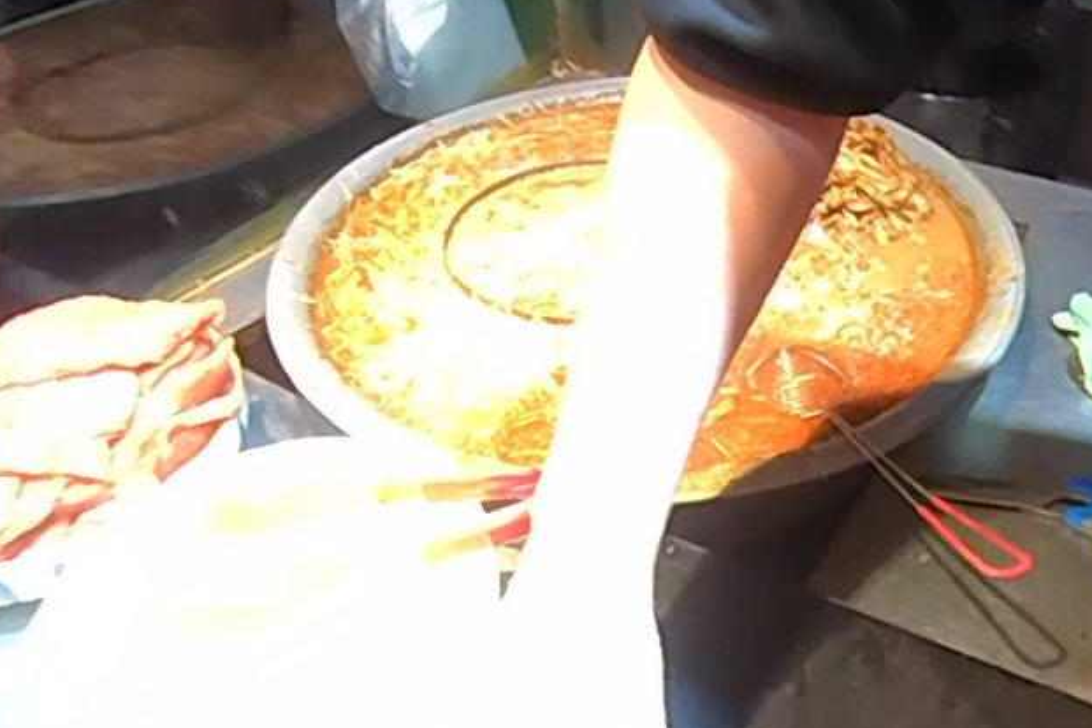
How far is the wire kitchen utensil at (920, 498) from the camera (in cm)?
60.7
